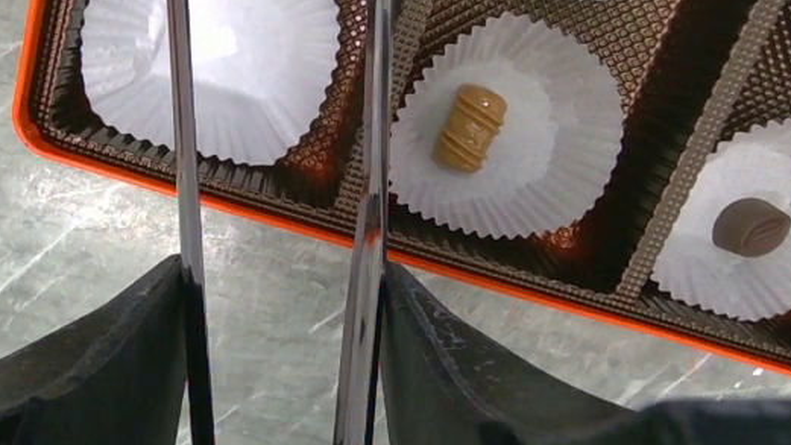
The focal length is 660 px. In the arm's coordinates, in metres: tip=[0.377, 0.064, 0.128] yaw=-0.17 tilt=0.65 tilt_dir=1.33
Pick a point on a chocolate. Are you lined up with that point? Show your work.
Chocolate: pixel (752, 225)
Going straight down, the gripper lands at: (285, 201)
Offset right in the image ≈ 0.183 m
Offset up in the image ≈ -0.019 m
Image right, in the arm's axes = (cos(yaw), sin(yaw)) = (cos(-0.17), sin(-0.17)) = (0.986, -0.169)
Image up, in the arm's axes = (-sin(yaw), cos(yaw)) = (0.169, 0.986)
Move = offset right × image right + offset up × image up = 0.183 × (0.986, -0.169) + (-0.019) × (0.169, 0.986) = (0.177, -0.050) m
Target = tip + move = (0.377, 0.064) + (0.177, -0.050) = (0.554, 0.014) m
Length of the move = √(0.177² + (-0.050)²) = 0.184 m
Lined up (within 0.02 m)? 0.184 ≥ 0.02, so no
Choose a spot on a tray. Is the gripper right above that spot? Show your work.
Tray: pixel (711, 47)
Going straight down, the gripper lands at: (285, 201)
Offset right in the image ≈ 0.139 m
Offset up in the image ≈ 0.049 m
Image right, in the arm's axes = (cos(yaw), sin(yaw)) = (cos(-0.17), sin(-0.17)) = (0.986, -0.169)
Image up, in the arm's axes = (-sin(yaw), cos(yaw)) = (0.169, 0.986)
Move = offset right × image right + offset up × image up = 0.139 × (0.986, -0.169) + 0.049 × (0.169, 0.986) = (0.145, 0.025) m
Target = tip + move = (0.377, 0.064) + (0.145, 0.025) = (0.522, 0.089) m
Length of the move = √(0.145² + 0.025²) = 0.147 m
Lined up (within 0.02 m)? 0.147 ≥ 0.02, so no
